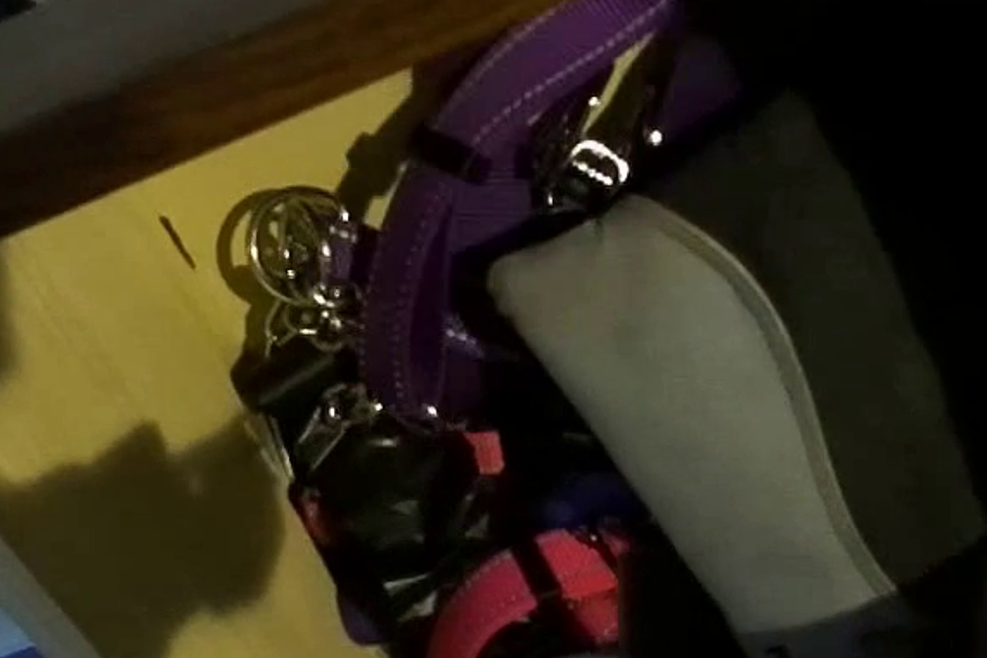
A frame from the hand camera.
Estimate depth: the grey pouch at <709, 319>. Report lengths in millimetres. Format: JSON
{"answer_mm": 349}
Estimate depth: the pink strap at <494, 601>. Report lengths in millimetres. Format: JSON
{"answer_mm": 419}
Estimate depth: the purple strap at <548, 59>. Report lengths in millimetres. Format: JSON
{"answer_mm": 344}
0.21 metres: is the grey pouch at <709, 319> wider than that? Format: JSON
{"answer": false}
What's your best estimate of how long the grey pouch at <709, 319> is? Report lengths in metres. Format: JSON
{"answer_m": 0.168}
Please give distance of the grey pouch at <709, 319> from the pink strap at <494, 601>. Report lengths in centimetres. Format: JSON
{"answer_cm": 12.7}
